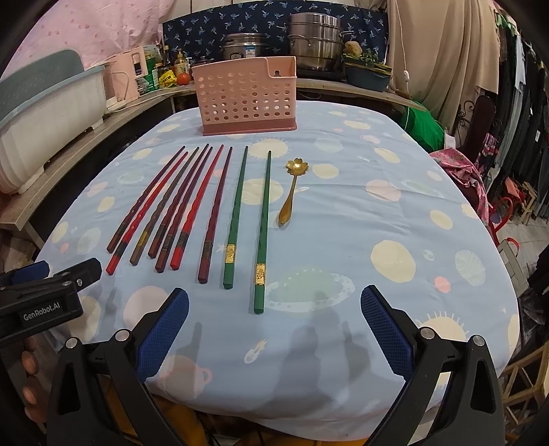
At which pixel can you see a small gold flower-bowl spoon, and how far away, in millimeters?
[291, 189], 245 millimeters

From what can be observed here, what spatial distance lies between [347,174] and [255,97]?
0.216 m

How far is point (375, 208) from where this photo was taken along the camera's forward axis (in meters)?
0.219

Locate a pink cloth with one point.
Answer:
(459, 168)

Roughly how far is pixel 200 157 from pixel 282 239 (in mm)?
210

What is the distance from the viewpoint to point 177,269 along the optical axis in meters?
0.173

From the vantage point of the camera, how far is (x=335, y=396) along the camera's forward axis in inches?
4.03

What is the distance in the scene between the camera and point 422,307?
0.138 m

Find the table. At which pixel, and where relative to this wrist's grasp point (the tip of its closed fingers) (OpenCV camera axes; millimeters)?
(394,213), offset (133, -56, 84)

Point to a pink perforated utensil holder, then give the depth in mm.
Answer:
[247, 96], 322 mm

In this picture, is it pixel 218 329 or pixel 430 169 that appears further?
pixel 430 169

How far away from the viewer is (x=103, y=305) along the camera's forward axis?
0.467 feet

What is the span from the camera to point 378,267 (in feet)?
0.553

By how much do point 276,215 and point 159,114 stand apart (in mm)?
804

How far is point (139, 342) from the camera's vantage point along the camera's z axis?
6.1cm

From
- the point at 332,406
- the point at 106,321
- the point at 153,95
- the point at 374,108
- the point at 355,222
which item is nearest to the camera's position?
the point at 332,406

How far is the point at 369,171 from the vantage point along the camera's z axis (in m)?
0.271

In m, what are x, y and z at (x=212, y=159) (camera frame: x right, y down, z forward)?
(-0.097, -0.110, 0.304)

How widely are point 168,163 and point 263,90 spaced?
206mm

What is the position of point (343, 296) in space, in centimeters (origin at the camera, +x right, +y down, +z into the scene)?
(5.2, 5.1, 15.3)

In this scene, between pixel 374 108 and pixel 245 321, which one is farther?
pixel 374 108
